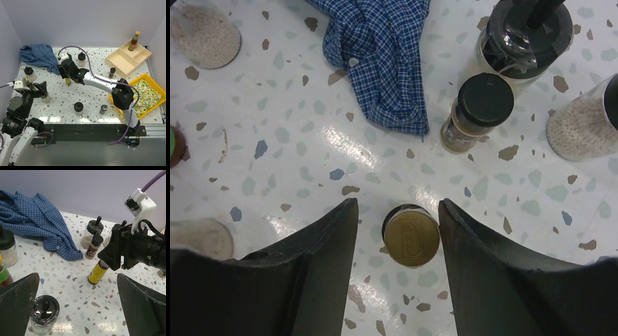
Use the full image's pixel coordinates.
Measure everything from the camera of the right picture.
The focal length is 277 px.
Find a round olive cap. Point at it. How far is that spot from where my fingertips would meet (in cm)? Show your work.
Where the fingertips would meet: pixel (396, 205), depth ≈ 14.9 cm
Round olive cap: pixel (412, 238), depth ≈ 13.8 cm
Ahead = object depth − fingertip depth = 13.8 − 14.9 = -1.1 cm
Right of the fingertips ≈ 0.8 cm
Down from the fingertips ≈ 1.5 cm
Total distance = √(ahead² + right² + down²) = √((-1.1)² + 0.8² + 1.5²) = 2.0 cm
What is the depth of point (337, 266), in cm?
10.3
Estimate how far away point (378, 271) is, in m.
0.282
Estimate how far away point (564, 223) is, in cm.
28.9
